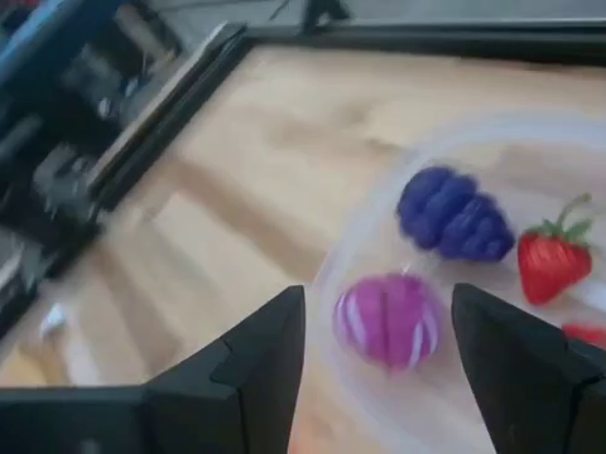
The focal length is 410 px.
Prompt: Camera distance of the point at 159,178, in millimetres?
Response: Roughly 534 millimetres from the viewpoint.

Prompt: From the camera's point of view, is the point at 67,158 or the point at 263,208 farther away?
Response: The point at 67,158, I'd say.

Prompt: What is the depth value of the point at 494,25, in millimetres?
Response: Somewhere near 305 millimetres.

